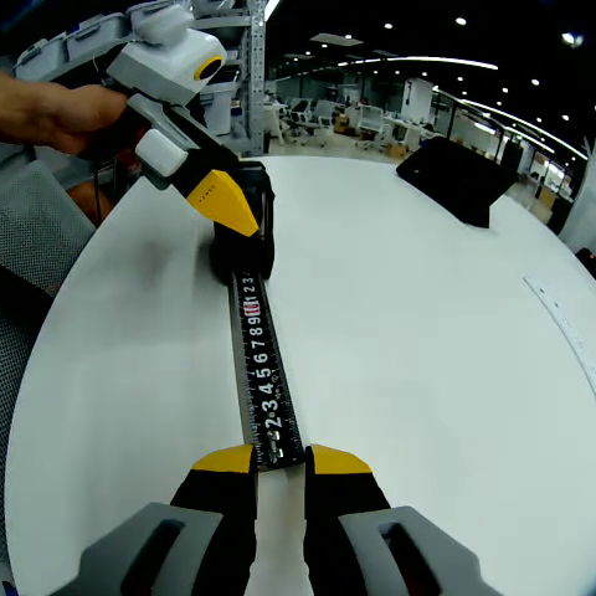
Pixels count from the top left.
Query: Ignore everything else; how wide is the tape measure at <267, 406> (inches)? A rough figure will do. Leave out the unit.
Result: 1
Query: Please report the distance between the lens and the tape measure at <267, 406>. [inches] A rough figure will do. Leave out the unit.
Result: 5
